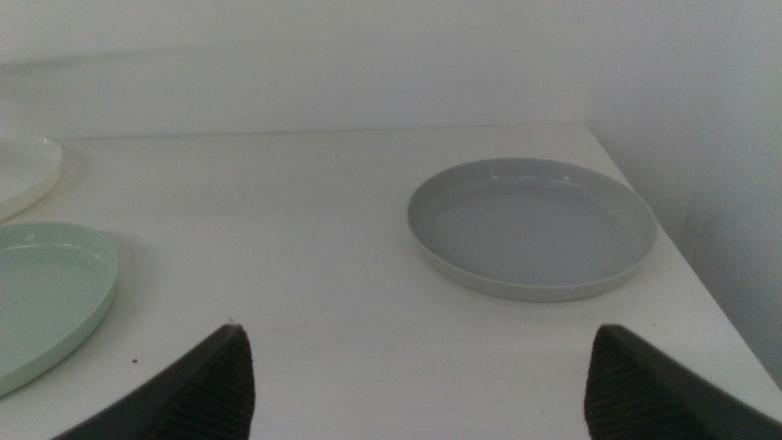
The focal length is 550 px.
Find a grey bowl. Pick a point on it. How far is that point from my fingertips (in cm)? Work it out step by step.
Where the fingertips would meet: pixel (422, 366), depth ≈ 11.9 cm
Grey bowl: pixel (530, 226), depth ≈ 43.9 cm
Ahead = object depth − fingertip depth = 43.9 − 11.9 = 32.0 cm
Right of the fingertips ≈ 10.4 cm
Down from the fingertips ≈ -2.5 cm
Total distance = √(ahead² + right² + down²) = √(32.0² + 10.4² + (-2.5)²) = 33.7 cm
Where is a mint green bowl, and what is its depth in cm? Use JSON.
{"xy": [44, 300], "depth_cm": 37.8}
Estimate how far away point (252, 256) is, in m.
0.422
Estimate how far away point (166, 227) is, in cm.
45.7
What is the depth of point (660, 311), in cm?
35.6
